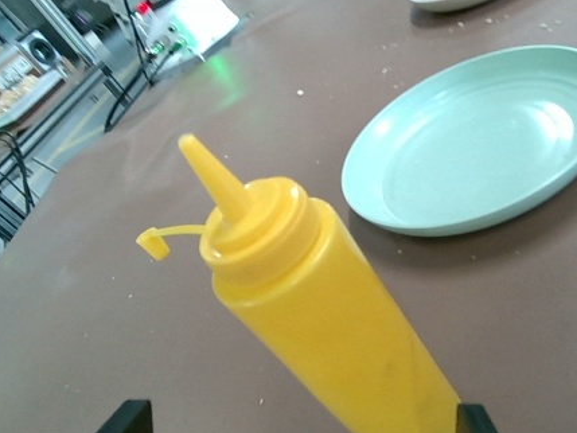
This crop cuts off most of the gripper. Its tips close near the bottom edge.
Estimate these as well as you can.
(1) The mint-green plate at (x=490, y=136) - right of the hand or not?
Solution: Yes
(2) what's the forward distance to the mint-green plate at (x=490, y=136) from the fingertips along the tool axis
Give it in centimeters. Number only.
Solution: 23.5
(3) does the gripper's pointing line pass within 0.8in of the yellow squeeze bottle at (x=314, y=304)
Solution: No
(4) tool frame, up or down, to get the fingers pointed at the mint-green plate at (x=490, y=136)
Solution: up
